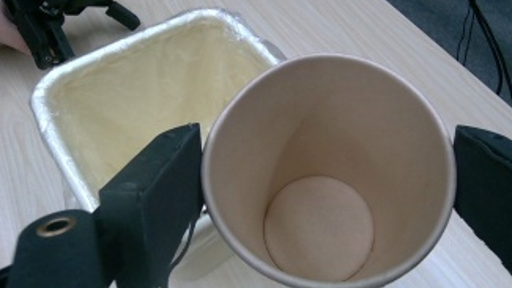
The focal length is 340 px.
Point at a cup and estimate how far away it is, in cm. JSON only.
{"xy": [330, 167], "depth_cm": 17.2}
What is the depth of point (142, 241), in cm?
6.4
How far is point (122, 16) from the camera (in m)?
0.447
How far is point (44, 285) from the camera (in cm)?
4.8
